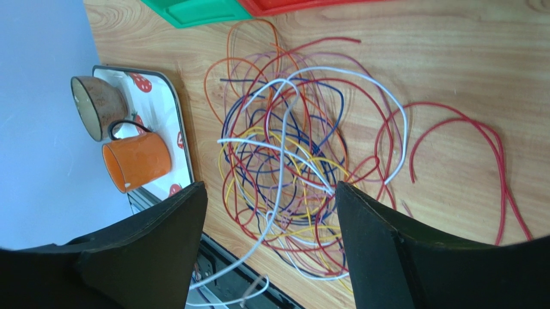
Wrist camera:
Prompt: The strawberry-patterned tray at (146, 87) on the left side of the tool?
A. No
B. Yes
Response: B

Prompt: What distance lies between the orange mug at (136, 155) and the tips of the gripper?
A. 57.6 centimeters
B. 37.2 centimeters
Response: B

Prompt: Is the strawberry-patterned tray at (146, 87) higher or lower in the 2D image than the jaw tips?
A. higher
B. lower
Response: A

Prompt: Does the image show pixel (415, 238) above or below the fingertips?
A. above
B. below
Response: B

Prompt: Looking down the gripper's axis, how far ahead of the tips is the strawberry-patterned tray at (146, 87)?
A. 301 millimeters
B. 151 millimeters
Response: A

